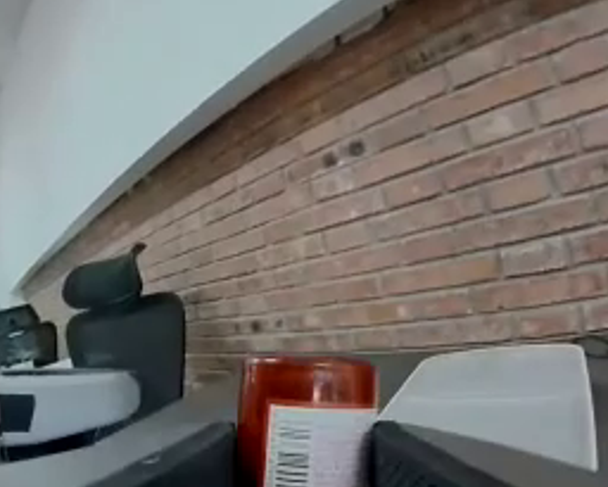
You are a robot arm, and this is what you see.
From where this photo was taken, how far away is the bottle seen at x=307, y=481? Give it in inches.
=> 3.5 inches
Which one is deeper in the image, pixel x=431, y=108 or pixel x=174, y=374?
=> pixel x=174, y=374
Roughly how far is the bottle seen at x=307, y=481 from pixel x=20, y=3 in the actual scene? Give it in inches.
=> 119.5 inches
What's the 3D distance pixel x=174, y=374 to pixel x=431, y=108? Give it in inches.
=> 34.9 inches
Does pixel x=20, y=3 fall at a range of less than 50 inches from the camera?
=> no
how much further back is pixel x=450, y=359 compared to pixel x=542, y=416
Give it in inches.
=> 6.9 inches
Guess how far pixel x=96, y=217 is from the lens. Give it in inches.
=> 65.6 inches
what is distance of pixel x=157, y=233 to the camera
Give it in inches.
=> 51.9 inches
